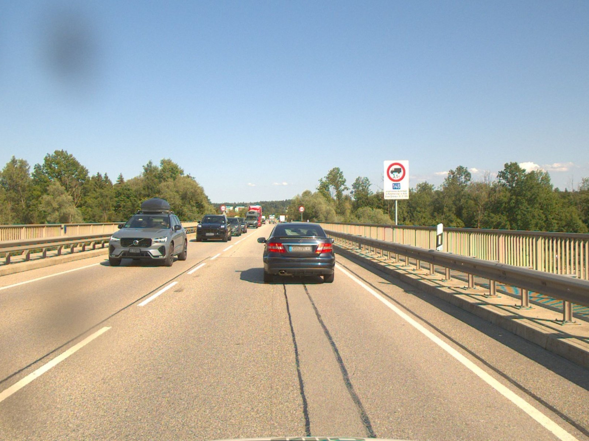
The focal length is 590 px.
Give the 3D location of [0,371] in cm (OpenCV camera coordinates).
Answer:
(-293, 143, 589)

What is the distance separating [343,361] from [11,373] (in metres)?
3.44

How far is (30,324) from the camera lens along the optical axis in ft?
28.0

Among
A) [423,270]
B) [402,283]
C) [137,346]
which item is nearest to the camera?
[137,346]

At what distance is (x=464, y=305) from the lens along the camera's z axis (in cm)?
1025

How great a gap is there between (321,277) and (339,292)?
0.83m

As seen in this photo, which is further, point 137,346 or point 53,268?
point 53,268

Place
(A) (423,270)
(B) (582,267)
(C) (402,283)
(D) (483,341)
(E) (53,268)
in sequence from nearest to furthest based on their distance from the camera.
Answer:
(D) (483,341), (B) (582,267), (C) (402,283), (A) (423,270), (E) (53,268)

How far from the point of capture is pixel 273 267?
42.8 ft

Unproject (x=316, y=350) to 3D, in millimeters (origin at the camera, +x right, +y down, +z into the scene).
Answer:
(260, 1467, 7021)

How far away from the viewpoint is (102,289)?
41.3 feet

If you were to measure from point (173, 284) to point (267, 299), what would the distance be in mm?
3275

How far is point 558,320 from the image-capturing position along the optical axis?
8066 millimetres

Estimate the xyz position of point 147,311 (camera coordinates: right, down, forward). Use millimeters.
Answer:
(-2456, 1443, 9893)

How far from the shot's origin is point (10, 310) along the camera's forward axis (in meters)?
9.65

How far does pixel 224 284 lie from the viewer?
550 inches

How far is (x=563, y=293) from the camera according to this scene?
731 cm

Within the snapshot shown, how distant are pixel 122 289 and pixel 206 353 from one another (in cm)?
661

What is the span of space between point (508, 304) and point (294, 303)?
369cm

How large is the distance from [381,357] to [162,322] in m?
3.55

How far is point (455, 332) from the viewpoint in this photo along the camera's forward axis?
8.20 meters

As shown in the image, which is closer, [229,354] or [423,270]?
[229,354]
